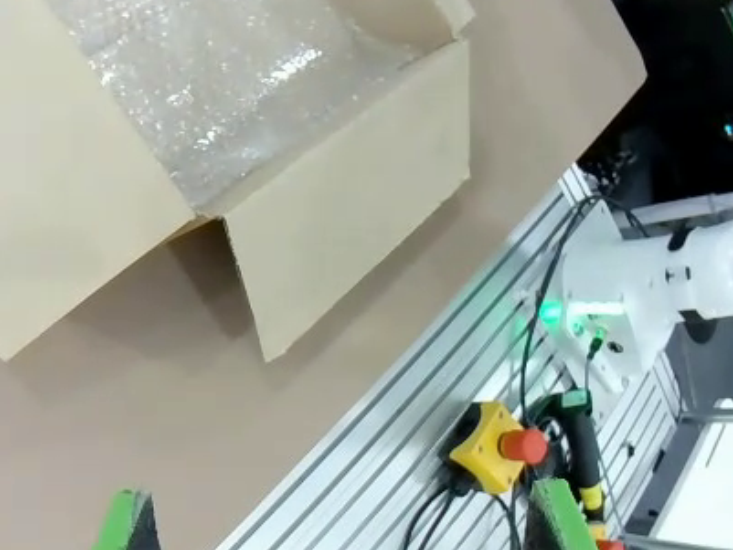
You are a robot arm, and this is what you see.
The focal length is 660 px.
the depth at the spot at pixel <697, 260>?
73.5 centimetres
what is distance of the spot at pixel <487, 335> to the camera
78.5 centimetres
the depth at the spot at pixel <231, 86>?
45.1 centimetres
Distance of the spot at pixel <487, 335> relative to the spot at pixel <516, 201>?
21.3 centimetres
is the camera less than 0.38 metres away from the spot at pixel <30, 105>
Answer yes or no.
Yes
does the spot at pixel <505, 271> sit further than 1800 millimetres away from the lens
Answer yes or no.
No
